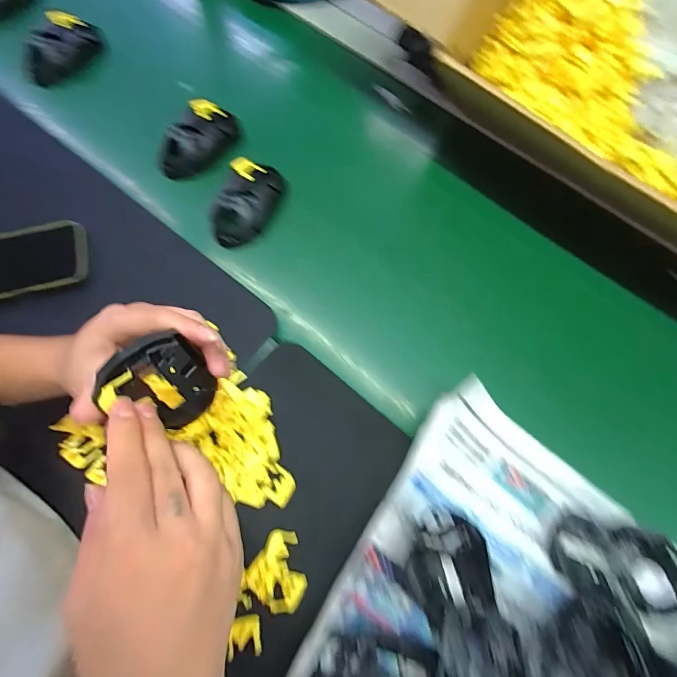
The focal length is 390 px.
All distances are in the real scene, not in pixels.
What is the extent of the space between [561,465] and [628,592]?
117 millimetres

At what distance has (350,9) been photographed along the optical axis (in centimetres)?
58.2

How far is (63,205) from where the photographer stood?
47.3 cm

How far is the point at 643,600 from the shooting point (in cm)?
35.3

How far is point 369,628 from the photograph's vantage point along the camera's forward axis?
352 mm

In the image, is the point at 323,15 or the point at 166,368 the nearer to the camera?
the point at 166,368

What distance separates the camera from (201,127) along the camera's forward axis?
500 millimetres

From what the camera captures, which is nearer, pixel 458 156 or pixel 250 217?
pixel 250 217

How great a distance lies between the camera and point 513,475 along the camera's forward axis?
39.7 cm

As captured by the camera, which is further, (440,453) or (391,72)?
(391,72)

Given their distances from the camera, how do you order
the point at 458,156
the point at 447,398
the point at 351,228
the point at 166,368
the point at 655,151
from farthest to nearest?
the point at 351,228 > the point at 458,156 > the point at 655,151 > the point at 447,398 > the point at 166,368

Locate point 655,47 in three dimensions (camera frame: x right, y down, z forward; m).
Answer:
(0.341, -0.314, 0.423)

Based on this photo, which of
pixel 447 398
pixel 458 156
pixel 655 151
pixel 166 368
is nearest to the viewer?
pixel 166 368

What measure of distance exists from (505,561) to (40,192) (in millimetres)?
647

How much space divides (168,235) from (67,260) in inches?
5.08

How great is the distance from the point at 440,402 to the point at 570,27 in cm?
43.2

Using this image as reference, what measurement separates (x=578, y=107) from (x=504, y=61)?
100mm

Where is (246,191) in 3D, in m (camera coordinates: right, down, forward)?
(-0.109, -0.173, 0.462)

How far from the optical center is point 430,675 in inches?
13.62

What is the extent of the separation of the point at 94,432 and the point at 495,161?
1.968 feet

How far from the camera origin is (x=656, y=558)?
36.6cm

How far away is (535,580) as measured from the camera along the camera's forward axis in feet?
1.188

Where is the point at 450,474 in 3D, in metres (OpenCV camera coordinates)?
(0.109, 0.133, 0.383)
